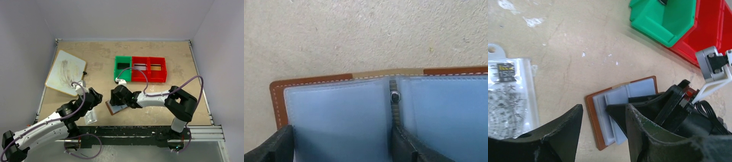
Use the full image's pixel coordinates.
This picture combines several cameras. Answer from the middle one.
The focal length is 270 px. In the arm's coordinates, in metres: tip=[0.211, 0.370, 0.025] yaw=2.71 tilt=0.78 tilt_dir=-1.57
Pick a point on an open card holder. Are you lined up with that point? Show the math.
Open card holder: pixel (464, 119)
Going straight down, the gripper lands at: (344, 131)
Error right in the image ≈ 0.061 m
Error up in the image ≈ 0.011 m
Image right, in the arm's axes = (cos(yaw), sin(yaw)) = (cos(2.71), sin(2.71)) = (-0.908, 0.418)
Image up, in the arm's axes = (-sin(yaw), cos(yaw)) = (-0.418, -0.908)
Move = error right * image right + error up * image up = 0.061 * (-0.908, 0.418) + 0.011 * (-0.418, -0.908) = (-0.060, 0.016) m
Target = tip + move = (0.211, 0.370) + (-0.060, 0.016) = (0.151, 0.386) m
Distance to move = sqrt((-0.060)^2 + 0.016^2) = 0.062 m
Lined up (within 0.02 m)? 0.062 >= 0.02, so no
